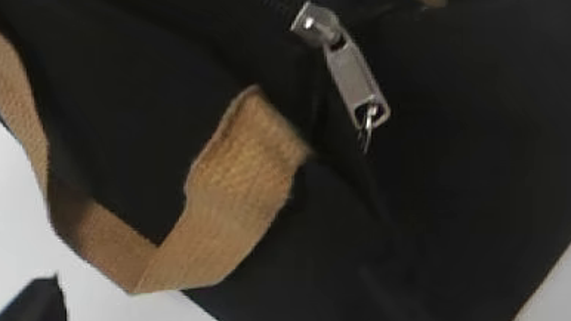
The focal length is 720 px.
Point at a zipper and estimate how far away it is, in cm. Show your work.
Location: (315, 24)
Edge pixels: (304, 3), (378, 128)
Size in pixels = √((378 − 304)² + (128 − 3)²) = 145 px
True size ≈ 3.5 cm
Distance from the camera = focal length × true size / size in pixels = 720 × 3.5 / 145 = 17.4 cm
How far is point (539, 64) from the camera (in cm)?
17.1
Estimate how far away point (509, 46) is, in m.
0.166
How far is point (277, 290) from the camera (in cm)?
23.1
